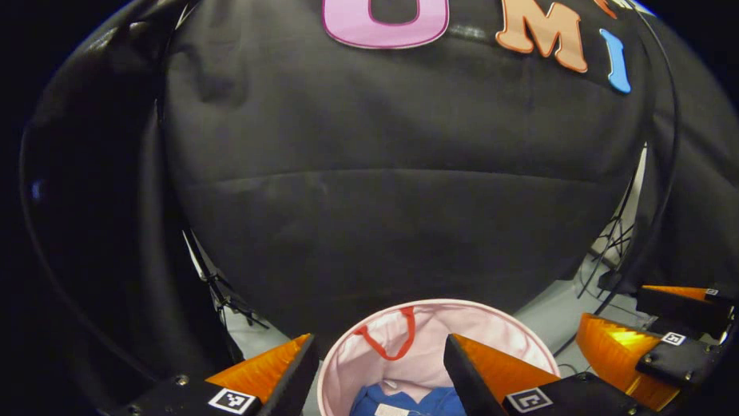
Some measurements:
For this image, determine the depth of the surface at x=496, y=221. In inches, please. Its depth is about 22.9 inches.
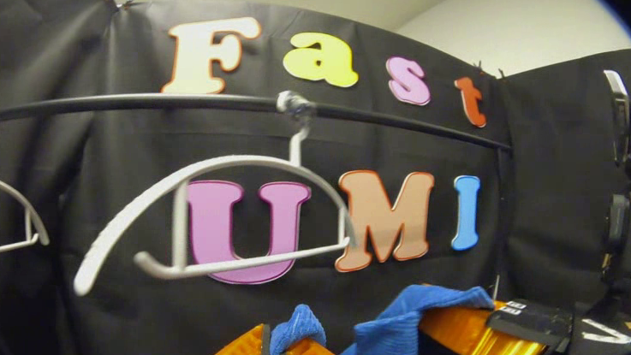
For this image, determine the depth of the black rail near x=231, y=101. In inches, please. Its depth is about 9.9 inches.
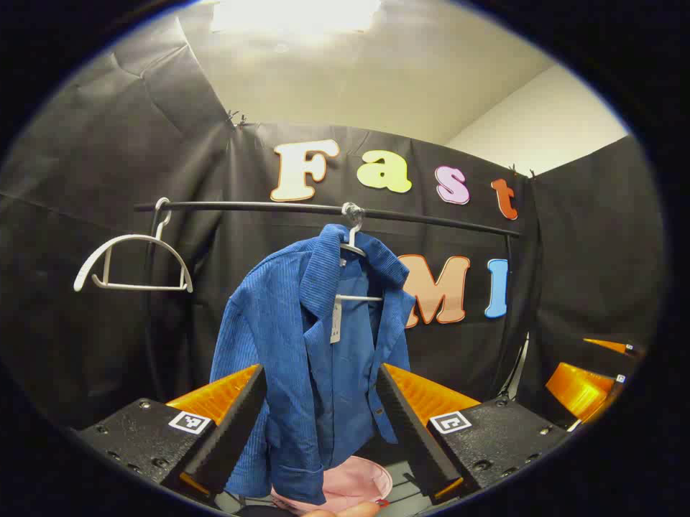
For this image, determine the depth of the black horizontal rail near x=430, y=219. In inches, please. Its depth is about 17.8 inches.
